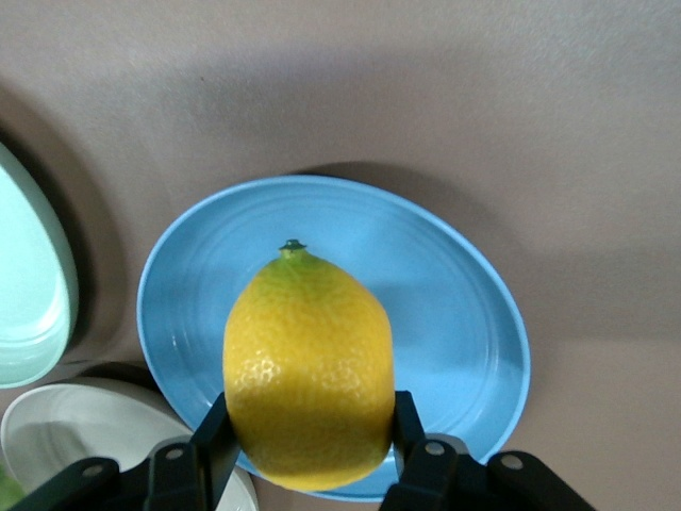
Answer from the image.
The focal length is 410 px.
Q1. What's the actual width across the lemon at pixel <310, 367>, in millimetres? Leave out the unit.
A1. 56

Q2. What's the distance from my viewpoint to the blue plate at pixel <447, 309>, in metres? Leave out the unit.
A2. 0.194

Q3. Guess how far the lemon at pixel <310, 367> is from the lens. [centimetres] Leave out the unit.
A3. 11.9

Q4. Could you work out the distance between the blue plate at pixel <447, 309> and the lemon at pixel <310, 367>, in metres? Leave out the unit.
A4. 0.096

